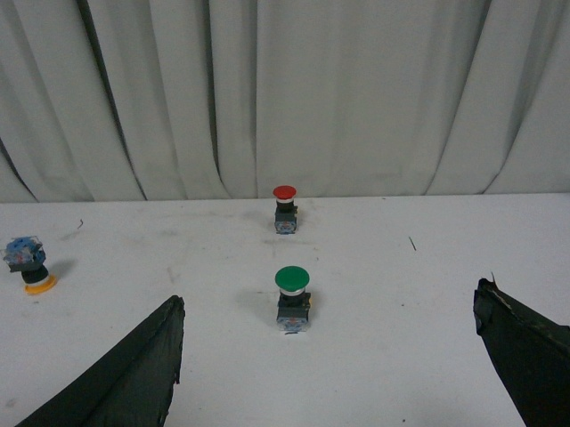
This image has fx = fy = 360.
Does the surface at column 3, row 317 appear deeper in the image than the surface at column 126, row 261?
No.
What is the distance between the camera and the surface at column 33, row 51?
0.54 meters.
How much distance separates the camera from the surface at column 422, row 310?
0.44 meters.
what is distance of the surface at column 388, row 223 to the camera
0.62 meters.
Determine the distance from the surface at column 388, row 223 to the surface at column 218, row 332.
0.35 meters.
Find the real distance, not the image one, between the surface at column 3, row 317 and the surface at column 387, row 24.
0.66 meters.
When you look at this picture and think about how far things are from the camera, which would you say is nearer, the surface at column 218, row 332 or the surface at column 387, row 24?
The surface at column 218, row 332.
